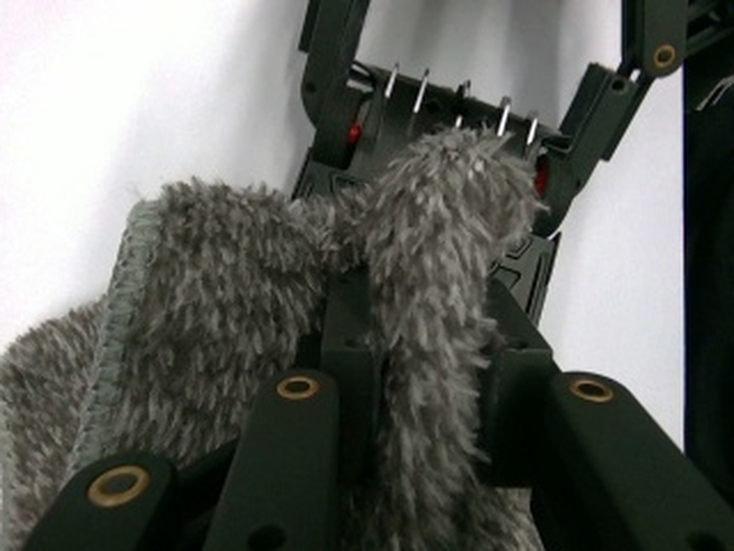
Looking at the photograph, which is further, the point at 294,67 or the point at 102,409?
the point at 294,67

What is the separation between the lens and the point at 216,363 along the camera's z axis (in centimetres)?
9.5

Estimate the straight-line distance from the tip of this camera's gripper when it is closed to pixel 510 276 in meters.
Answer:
0.026

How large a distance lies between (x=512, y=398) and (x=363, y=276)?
35 mm

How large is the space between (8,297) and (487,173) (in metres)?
0.140

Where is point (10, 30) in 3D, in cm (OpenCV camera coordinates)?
(-11.7, -8.0, 16.2)

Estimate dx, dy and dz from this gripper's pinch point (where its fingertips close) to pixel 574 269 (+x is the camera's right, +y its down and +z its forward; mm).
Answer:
(57, -9, 47)

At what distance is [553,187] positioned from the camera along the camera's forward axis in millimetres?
138

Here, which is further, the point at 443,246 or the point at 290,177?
the point at 290,177

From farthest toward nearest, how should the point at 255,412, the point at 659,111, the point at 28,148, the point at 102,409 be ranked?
the point at 659,111
the point at 28,148
the point at 102,409
the point at 255,412

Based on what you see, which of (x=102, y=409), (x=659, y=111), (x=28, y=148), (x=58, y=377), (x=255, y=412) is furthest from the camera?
(x=659, y=111)

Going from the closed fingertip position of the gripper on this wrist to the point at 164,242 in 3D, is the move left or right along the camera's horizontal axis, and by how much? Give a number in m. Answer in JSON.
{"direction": "left", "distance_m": 0.049}

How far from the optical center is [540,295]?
11.9 centimetres

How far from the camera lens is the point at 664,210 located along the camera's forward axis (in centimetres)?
16.8

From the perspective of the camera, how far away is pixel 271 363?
95 mm

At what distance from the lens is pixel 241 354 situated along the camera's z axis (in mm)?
95

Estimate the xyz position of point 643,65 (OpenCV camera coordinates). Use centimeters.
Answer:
(7.0, -5.3, 12.5)

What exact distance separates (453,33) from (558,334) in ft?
0.363

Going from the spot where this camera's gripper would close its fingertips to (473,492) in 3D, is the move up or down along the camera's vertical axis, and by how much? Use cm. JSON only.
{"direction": "down", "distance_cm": 2.4}

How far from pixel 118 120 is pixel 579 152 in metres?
0.141

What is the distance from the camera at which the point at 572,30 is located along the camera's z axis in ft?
0.595

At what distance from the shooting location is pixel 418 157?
0.276ft

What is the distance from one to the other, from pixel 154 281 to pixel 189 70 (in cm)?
10.0

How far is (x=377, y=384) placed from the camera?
74 mm

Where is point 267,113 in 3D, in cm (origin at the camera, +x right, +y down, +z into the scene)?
(-3.3, -5.3, 16.4)

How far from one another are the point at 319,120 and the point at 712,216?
23.0 cm

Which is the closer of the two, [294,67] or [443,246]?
[443,246]
